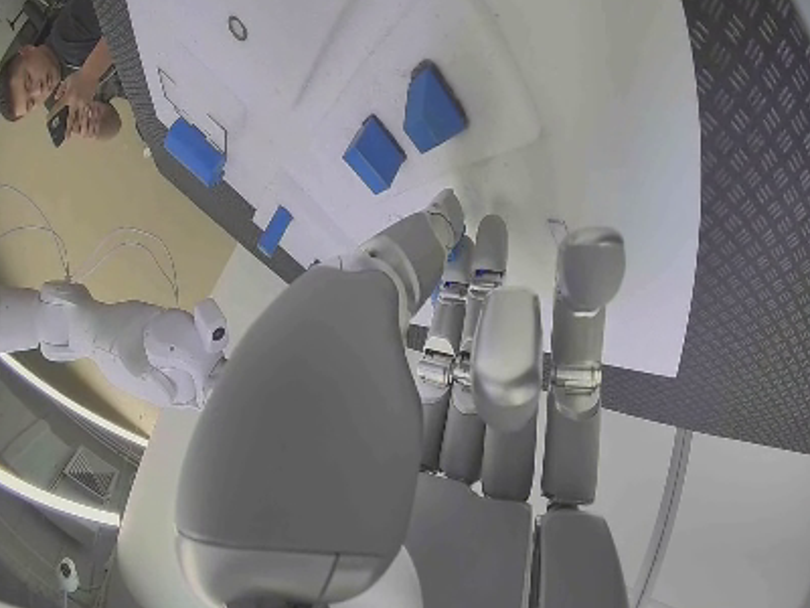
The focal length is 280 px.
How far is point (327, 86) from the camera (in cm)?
11.4
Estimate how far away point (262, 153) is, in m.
0.192
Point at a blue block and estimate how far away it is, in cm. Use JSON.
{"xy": [434, 116], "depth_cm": 8.1}
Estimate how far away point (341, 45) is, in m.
0.091
